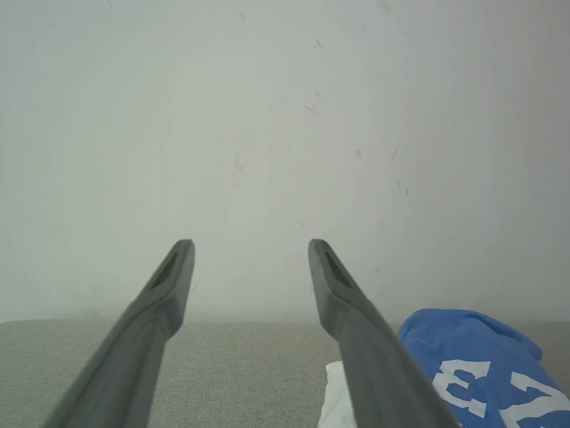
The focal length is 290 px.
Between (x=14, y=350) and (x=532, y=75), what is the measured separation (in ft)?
2.836

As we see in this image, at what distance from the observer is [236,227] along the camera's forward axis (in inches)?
20.21

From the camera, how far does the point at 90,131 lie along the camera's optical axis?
0.433 metres

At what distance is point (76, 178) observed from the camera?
0.450 metres

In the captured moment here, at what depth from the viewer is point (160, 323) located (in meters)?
0.076

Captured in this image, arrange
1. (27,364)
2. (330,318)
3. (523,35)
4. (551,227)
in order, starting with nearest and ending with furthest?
1. (330,318)
2. (27,364)
3. (523,35)
4. (551,227)

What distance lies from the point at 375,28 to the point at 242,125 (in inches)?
9.92

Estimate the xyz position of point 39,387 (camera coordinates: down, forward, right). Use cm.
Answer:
(18.1, 27.8, -25.4)

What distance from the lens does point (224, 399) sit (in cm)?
28.7

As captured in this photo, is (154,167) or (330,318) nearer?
(330,318)

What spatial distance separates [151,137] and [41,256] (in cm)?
29.4

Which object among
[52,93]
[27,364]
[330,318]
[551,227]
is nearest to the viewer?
[330,318]

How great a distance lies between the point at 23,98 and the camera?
0.404m

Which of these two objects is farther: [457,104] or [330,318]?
[457,104]

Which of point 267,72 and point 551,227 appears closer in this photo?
point 267,72

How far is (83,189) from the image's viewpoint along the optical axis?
457 millimetres

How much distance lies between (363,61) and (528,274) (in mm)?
544

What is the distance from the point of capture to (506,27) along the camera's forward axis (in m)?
0.468

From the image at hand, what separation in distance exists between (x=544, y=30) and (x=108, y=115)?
28.18 inches

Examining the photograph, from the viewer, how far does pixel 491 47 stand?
1.559 ft

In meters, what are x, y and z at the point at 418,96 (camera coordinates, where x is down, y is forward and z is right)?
(-0.191, 0.485, 0.217)

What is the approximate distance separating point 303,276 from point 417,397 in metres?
0.511

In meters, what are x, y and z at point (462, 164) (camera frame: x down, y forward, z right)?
(-0.087, 0.529, 0.309)
